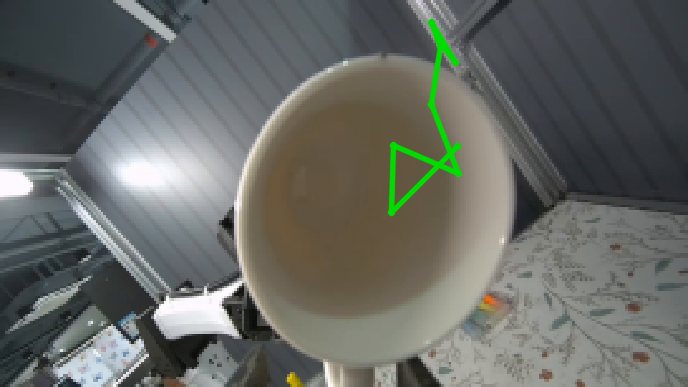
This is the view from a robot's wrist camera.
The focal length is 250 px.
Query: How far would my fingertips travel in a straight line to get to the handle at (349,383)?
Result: About 1.1 centimeters
